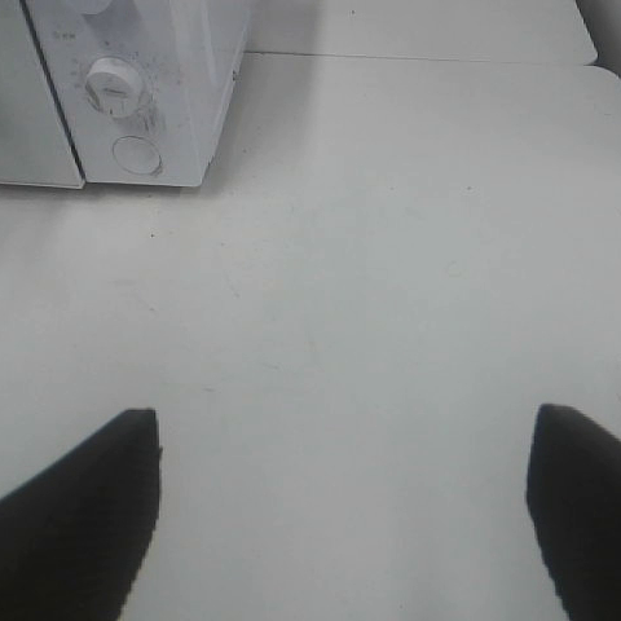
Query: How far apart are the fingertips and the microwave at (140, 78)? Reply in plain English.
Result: 396 mm in a straight line.
